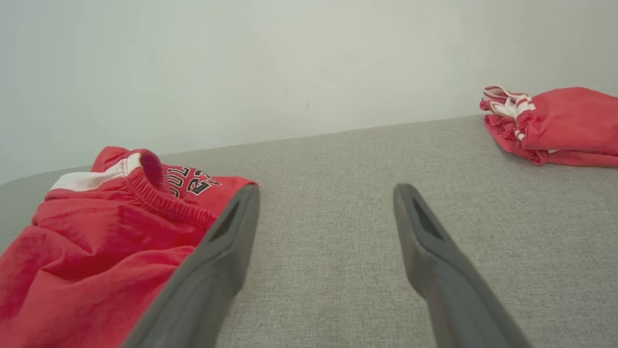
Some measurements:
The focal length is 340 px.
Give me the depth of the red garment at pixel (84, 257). 22.7 cm
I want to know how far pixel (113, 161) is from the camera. 30.2 cm
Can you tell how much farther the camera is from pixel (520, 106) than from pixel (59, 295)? 11.7 cm
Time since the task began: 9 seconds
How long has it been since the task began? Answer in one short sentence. It has been 9 seconds since the task began.
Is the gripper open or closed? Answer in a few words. It is open.
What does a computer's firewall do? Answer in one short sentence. It filters network traffic to block unwanted connections.
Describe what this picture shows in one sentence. A two-fingered gripper is over a grey fabric-like surface, with a crumpled red garment with white trim and dark lettering on the left and a folded red and white one at the upper right.
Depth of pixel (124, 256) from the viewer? 23.9 cm
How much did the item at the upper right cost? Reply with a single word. Unknown
